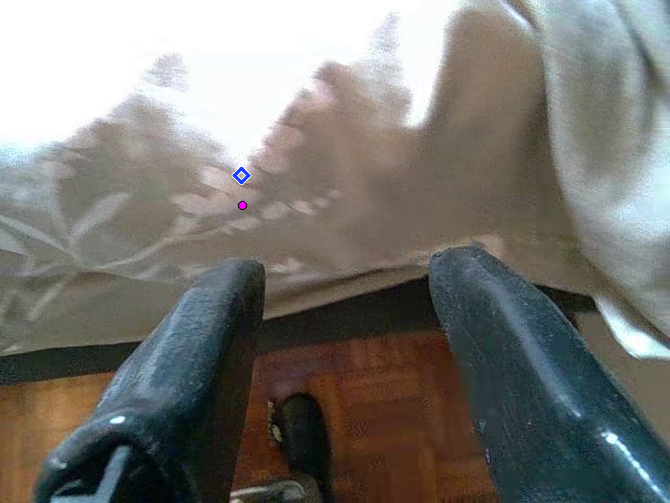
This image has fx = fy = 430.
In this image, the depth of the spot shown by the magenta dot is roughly 19 cm.
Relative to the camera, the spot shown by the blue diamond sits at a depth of 17 cm.
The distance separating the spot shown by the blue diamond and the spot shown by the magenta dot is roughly 2 cm.
